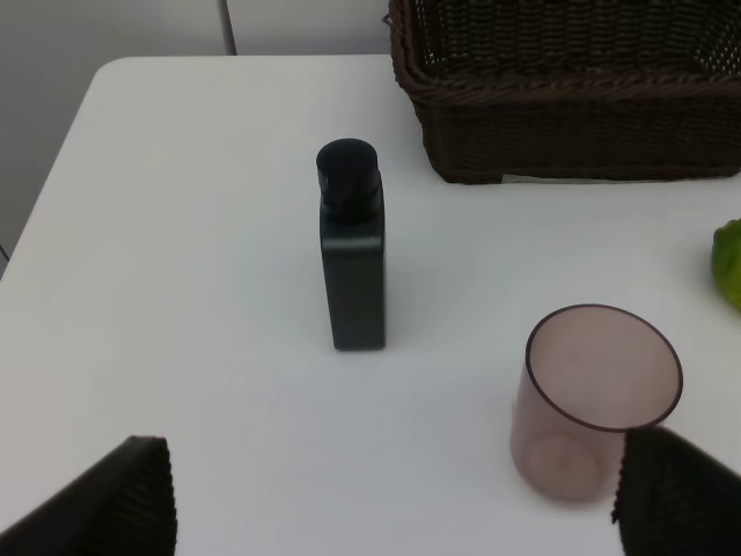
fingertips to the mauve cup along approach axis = 20.2 cm.
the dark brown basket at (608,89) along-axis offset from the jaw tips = 35.1 cm.
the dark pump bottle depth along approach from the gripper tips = 23.5 cm.
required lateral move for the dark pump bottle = Left.
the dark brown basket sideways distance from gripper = Right by 14.3 cm.
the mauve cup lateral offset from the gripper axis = Right by 11.0 cm.
